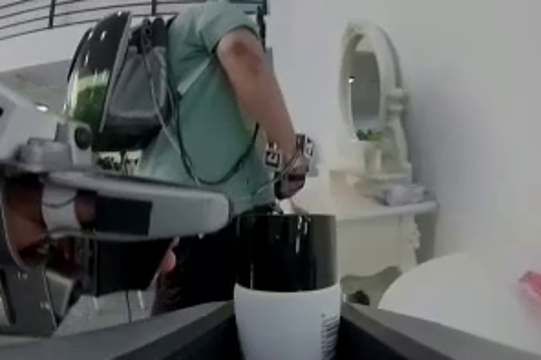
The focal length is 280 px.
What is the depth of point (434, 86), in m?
0.885
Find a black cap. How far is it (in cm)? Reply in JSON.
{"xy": [284, 251], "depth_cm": 7.7}
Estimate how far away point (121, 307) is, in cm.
155.7
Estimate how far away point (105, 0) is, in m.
2.943
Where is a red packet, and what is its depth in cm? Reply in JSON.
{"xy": [540, 287], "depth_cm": 28.1}
